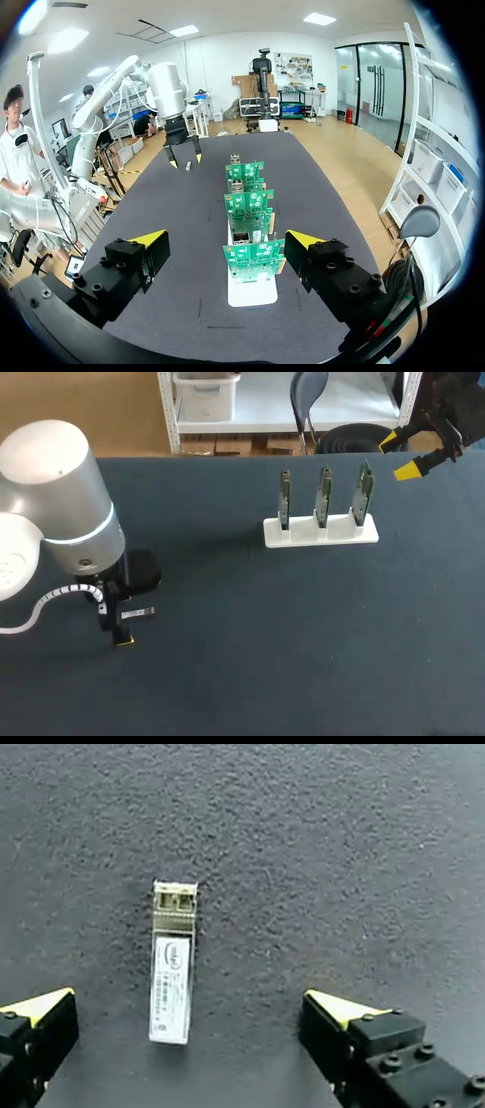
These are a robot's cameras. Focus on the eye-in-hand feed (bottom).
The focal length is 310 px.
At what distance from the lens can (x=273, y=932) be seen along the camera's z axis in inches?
4.30

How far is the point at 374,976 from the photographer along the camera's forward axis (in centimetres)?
11.6

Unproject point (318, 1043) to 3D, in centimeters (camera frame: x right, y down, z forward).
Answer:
(2.5, 3.8, 9.4)

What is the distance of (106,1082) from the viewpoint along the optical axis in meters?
0.107

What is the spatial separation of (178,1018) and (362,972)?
0.071 m

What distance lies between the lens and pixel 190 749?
0.100 m

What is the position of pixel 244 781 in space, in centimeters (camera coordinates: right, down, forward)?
(0.2, -5.1, 10.3)

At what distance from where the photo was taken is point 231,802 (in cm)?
10.3

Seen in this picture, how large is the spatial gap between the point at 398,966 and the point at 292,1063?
57mm

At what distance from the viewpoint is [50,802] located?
9.5 centimetres

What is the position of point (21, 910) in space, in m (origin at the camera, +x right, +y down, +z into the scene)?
(-0.084, -0.003, 0.097)

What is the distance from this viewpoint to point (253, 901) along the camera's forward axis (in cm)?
10.7

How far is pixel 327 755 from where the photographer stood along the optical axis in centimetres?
10.6

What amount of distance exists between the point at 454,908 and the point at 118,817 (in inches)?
5.80

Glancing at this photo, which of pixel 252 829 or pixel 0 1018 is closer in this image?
pixel 0 1018

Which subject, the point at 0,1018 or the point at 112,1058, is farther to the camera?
the point at 112,1058

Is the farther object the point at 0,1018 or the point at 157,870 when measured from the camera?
the point at 157,870

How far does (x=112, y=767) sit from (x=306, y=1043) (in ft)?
0.407

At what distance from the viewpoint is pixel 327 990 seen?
113mm

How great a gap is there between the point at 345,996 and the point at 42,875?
0.124 metres
